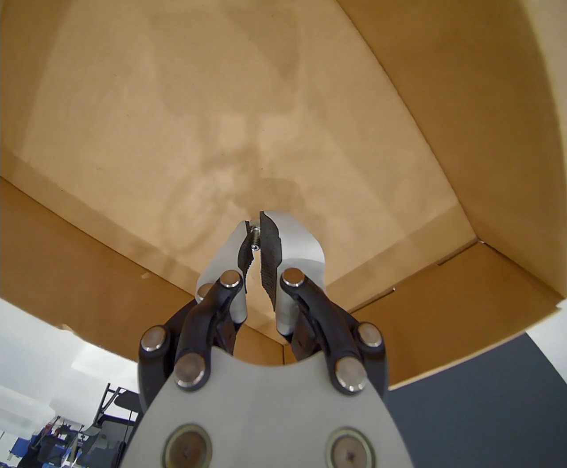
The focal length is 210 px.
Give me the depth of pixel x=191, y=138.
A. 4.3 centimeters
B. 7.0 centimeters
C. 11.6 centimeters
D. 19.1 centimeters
C
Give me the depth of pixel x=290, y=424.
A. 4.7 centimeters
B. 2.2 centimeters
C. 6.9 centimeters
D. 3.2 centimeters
A
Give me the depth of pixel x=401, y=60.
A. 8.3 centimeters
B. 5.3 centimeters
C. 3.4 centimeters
A
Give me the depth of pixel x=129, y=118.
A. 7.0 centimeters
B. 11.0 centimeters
B
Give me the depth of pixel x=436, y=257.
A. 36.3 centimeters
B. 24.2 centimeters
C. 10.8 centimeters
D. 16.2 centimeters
D
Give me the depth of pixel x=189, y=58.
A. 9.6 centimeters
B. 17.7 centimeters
A
